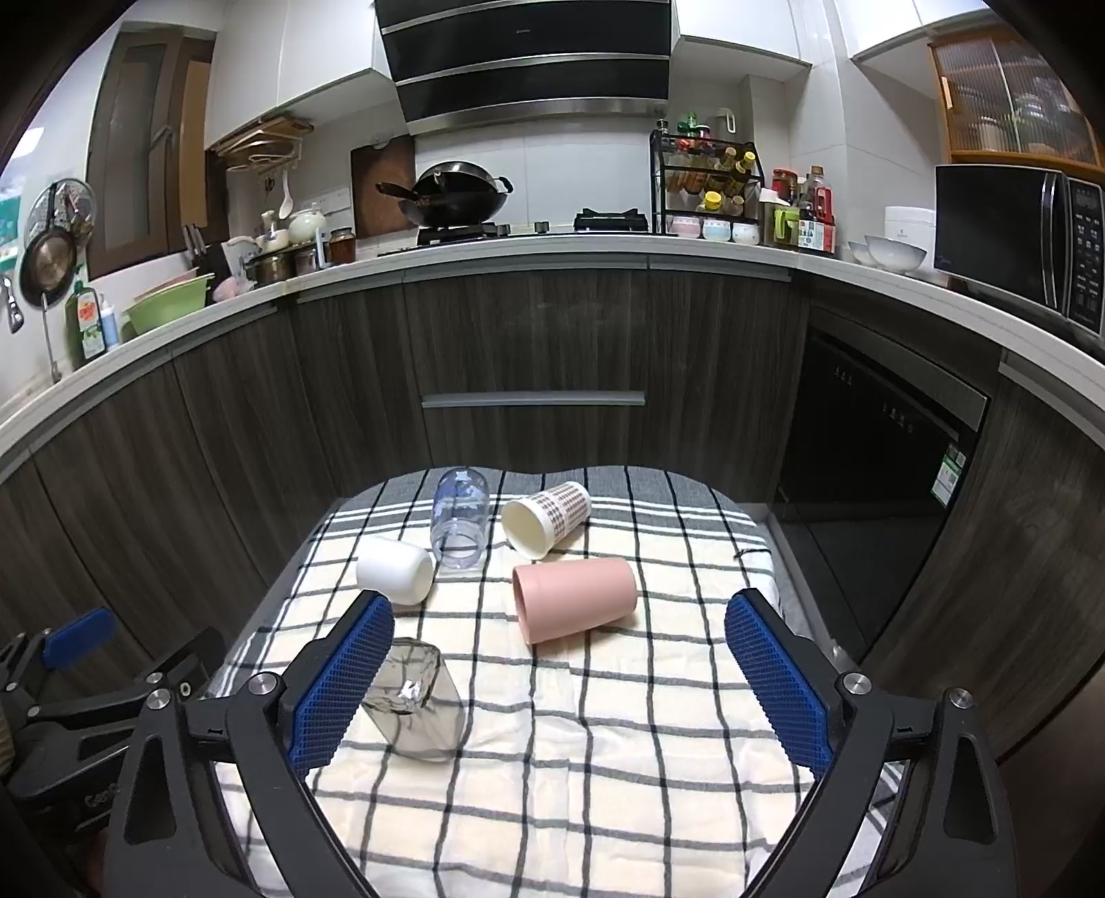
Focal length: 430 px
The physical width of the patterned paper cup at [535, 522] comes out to 5.9 centimetres.
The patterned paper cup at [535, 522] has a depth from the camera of 45.4 centimetres.
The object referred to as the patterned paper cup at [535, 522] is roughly 10.8 centimetres long.
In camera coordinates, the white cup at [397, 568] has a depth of 39.1 centimetres.
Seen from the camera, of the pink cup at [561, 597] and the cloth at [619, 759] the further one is the pink cup.
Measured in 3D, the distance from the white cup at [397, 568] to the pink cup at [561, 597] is 16.6 centimetres.
